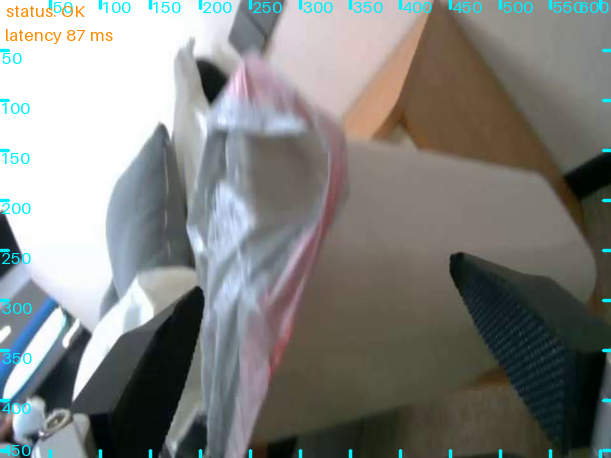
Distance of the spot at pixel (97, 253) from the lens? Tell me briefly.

That's 86.7 in.

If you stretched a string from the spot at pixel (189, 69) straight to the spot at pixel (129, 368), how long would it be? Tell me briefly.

approx 33.9 in

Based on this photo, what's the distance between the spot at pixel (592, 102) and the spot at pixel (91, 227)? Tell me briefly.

Best guess: 94.1 in.

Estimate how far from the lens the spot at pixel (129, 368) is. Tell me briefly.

3.3 in from the camera.

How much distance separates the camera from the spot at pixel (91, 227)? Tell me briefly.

Around 78.4 in.

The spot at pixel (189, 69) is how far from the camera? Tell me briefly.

Somewhere near 32.4 in.

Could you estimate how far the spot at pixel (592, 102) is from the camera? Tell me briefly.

That's 22.1 in.

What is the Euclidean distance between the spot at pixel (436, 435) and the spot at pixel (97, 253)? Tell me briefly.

It comes to 93.2 in.

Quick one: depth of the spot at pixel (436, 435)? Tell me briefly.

24.7 in.

